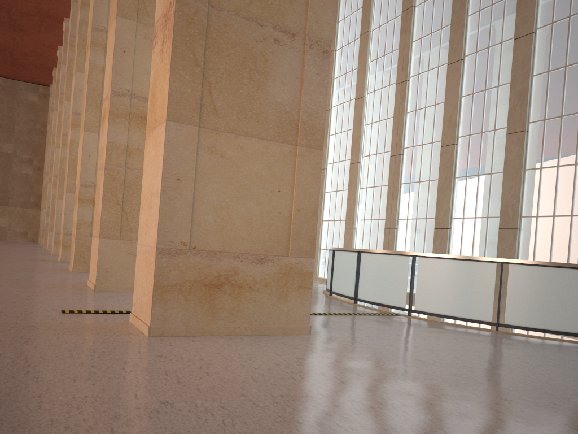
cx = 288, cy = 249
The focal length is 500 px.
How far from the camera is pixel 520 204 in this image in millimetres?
17807

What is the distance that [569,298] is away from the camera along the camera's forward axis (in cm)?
1135

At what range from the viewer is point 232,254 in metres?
8.75

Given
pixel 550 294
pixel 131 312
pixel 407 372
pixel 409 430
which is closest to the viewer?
pixel 409 430

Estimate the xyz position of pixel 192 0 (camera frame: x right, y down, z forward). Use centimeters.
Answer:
(-159, -410, 824)

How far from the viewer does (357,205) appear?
87.2ft

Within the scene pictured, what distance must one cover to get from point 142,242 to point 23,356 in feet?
10.6

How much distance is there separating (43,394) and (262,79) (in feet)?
20.7

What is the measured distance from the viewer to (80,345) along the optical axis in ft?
23.3

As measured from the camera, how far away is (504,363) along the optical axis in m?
8.21

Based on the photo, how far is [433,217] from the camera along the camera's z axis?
21.7 m

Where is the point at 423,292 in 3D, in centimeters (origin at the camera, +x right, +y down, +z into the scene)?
(361, 114, 1338)

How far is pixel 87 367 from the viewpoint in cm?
597

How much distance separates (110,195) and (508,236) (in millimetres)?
13632

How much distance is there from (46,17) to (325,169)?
25154mm

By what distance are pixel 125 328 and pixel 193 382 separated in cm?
346

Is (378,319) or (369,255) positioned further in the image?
(369,255)

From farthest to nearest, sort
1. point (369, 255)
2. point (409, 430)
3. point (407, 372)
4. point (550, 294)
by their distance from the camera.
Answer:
1. point (369, 255)
2. point (550, 294)
3. point (407, 372)
4. point (409, 430)

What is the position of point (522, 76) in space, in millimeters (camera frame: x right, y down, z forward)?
(8446, -6266, 18032)

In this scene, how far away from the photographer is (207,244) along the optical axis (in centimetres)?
856

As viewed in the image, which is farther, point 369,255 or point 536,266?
point 369,255

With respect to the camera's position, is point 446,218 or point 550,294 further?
point 446,218

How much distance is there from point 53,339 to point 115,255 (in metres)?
7.03
